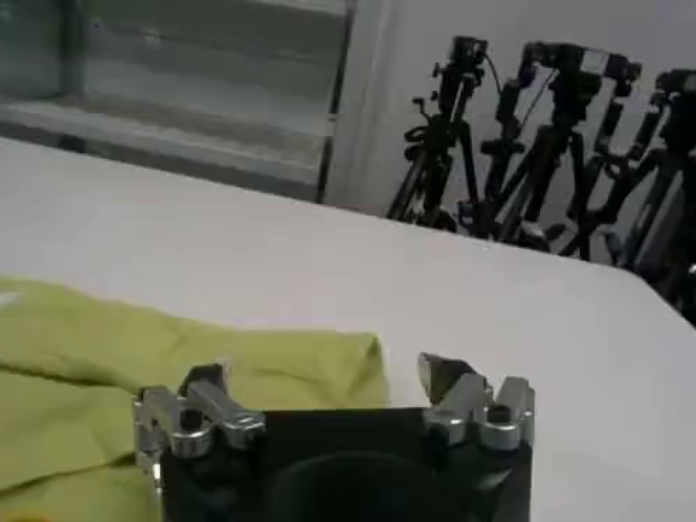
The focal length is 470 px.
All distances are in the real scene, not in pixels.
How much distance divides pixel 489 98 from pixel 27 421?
149.5 cm

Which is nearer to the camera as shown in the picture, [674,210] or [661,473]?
[661,473]

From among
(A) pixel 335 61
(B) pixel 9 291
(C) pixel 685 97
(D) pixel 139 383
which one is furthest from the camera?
(A) pixel 335 61

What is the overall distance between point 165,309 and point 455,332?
0.789 ft

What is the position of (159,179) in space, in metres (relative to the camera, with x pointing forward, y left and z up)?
(0.630, 0.259, 0.112)

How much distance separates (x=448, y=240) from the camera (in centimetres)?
61.5

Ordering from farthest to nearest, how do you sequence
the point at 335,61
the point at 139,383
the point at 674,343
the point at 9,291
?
the point at 335,61 > the point at 674,343 > the point at 9,291 > the point at 139,383

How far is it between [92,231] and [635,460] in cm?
48.8

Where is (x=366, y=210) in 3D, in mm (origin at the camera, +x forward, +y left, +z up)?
(1603, -59, 169)

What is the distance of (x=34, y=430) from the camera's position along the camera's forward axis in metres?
0.23

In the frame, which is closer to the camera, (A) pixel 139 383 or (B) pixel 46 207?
(A) pixel 139 383

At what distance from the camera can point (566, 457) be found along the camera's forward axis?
11.54 inches

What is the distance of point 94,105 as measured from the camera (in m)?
1.32

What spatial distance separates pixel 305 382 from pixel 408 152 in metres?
0.94

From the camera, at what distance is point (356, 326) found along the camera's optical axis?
384 millimetres

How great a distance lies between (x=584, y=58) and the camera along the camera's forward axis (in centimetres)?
107.4

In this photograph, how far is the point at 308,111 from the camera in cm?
138.5

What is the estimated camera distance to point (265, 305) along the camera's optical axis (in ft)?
1.27

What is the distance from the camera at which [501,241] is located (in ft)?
3.87

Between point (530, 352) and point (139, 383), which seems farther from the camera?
point (530, 352)

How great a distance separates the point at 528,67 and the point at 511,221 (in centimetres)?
35.0

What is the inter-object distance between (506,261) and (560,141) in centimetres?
69.0

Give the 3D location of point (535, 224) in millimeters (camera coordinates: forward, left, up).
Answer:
(1247, -482, 93)
